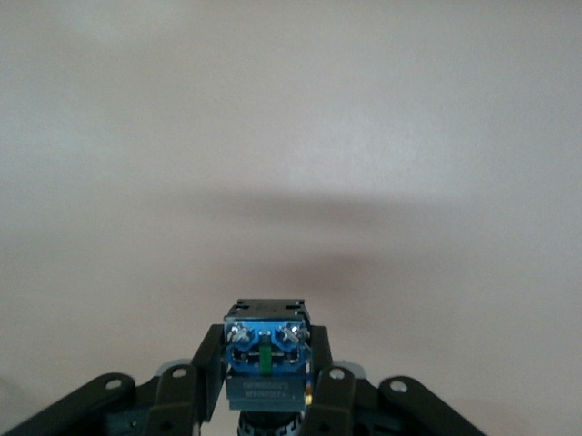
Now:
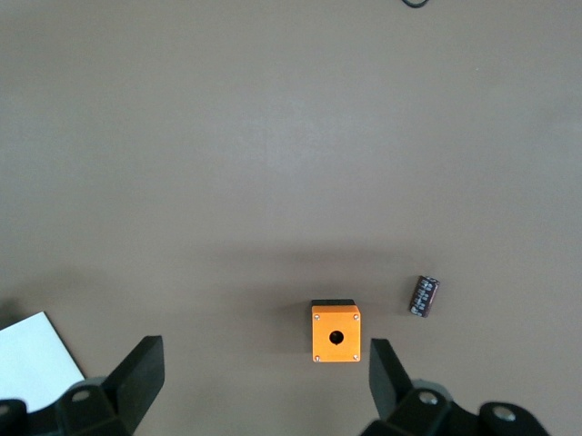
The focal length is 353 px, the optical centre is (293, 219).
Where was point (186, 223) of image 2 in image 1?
[336, 339]
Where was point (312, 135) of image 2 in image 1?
[542, 241]
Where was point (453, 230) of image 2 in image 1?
out of view
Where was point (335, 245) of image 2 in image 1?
[551, 398]
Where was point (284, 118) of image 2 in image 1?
[502, 212]
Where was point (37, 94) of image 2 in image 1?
[154, 148]
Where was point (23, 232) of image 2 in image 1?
[120, 320]
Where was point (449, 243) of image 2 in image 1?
out of view
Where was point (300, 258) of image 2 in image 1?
[494, 407]
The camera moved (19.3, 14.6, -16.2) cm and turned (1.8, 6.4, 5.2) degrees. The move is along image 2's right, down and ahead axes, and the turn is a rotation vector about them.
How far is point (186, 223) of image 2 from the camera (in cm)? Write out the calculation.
Same point in image 1: (336, 339)
Lens distortion: small
With the camera's turn undone = (336, 339) rotated by (-1.8, -6.4, -5.2) degrees = (308, 348)
Disparity in y = 348 − 223 = 125 px
Pixels from centre = 348 − 219 = 129 px
Depth = (focal length × move down − pixels from centre × move ahead) / disparity = (353 × 14.6 − 129 × (-16.2)) / 125 = (5153.8 − (-2089.8)) / 125 = 7243.6 / 125 = 57.9 cm
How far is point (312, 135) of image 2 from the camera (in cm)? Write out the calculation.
Same point in image 1: (542, 241)
Lens distortion: small
With the camera's turn undone = (542, 241) rotated by (-1.8, -6.4, -5.2) degrees = (489, 231)
Disparity in x = 489 − 312 = 177 px
Pixels from centre = 489 − 293 = 196 px
Depth = (focal length × move right − pixels from centre × move ahead) / disparity = (353 × 19.3 − 196 × (-16.2)) / 177 = (6812.9 − (-3175.2)) / 177 = 9988.1 / 177 = 56.4 cm
